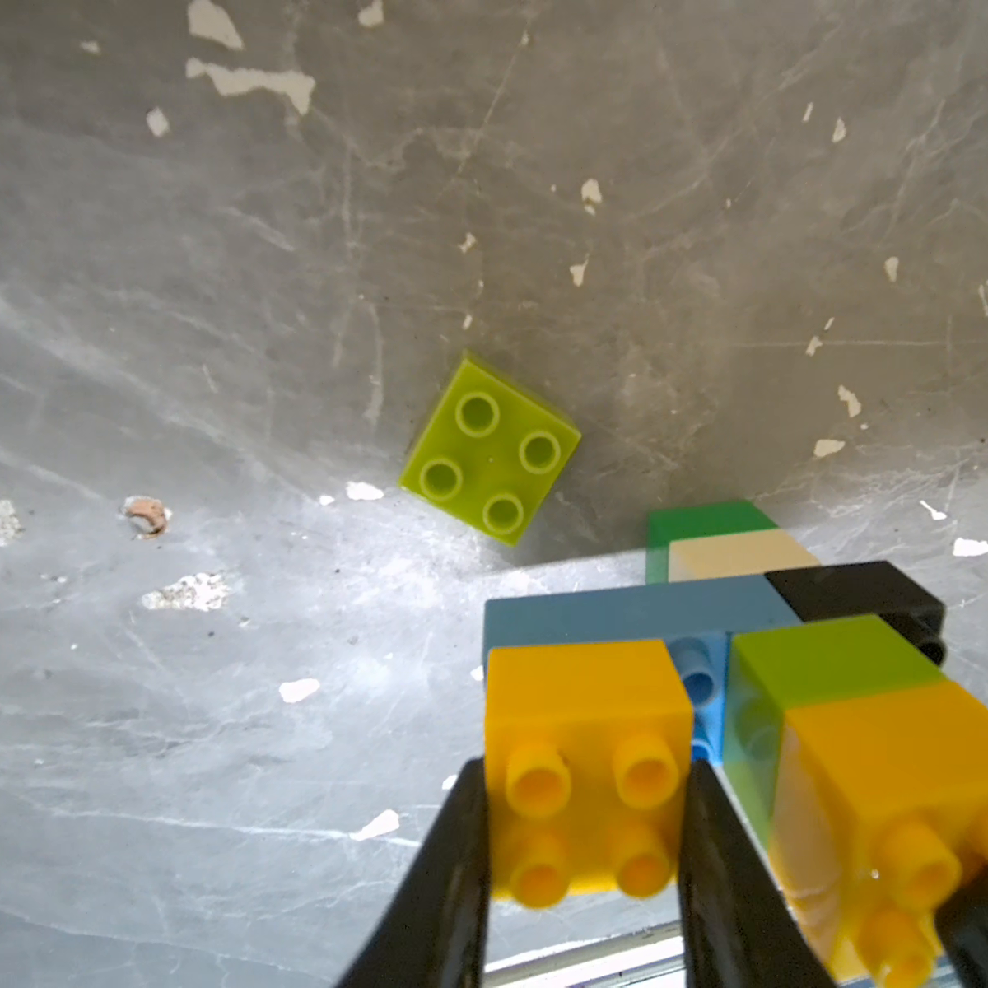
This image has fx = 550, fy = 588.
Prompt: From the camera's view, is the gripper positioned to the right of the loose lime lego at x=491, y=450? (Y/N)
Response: Y

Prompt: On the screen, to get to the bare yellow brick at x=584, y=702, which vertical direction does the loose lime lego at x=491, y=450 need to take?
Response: down

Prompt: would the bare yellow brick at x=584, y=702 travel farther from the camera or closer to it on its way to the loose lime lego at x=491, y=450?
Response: farther

